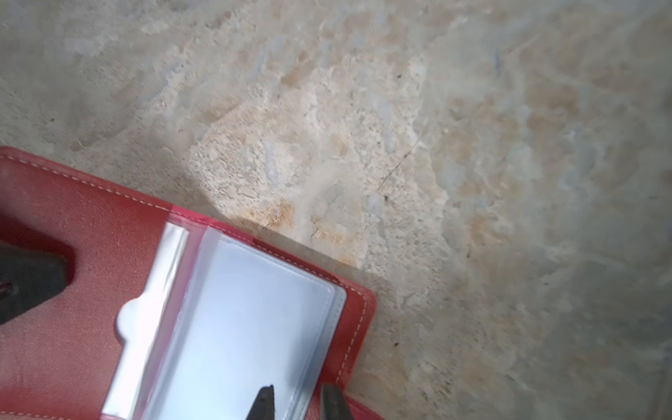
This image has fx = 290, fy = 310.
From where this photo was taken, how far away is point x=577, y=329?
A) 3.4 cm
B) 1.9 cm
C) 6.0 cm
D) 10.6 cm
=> D
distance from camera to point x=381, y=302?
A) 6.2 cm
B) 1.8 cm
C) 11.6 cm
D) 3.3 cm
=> C
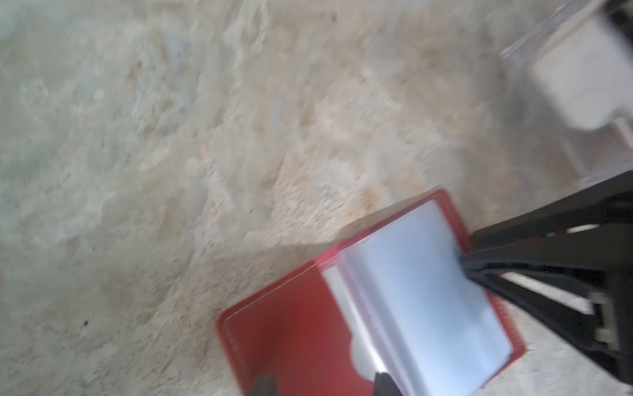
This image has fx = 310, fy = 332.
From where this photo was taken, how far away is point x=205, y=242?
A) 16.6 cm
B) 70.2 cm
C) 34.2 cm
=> A
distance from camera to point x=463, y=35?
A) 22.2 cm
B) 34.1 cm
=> A
